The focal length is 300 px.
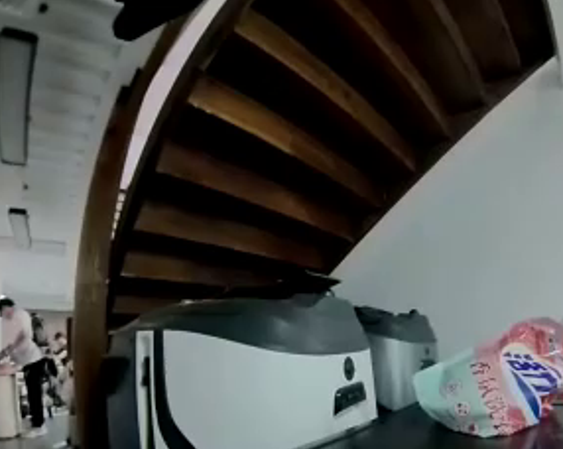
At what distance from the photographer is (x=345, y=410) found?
0.552 m

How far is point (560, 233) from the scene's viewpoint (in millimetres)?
1122

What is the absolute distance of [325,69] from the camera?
4.310 feet

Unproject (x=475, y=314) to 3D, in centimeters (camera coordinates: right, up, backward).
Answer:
(101.9, -42.8, -130.8)

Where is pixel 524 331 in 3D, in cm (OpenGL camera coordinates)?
(35.1, -13.6, -32.0)

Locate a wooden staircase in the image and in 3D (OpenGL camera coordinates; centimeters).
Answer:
(319, 85), at (13.7, 58.4, -128.2)

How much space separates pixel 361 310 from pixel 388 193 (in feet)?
3.094

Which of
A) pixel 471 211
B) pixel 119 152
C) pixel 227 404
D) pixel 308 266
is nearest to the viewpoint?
pixel 227 404

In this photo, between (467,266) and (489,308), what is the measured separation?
0.263m

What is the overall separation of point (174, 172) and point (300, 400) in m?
1.108

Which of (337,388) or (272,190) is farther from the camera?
(272,190)

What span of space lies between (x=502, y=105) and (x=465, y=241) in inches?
34.86

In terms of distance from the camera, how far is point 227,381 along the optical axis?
48.5cm

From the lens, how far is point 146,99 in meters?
1.542

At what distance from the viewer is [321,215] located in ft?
5.952

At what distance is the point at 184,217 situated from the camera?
60.90 inches

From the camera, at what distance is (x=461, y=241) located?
148.8 cm

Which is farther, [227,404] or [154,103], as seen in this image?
[154,103]
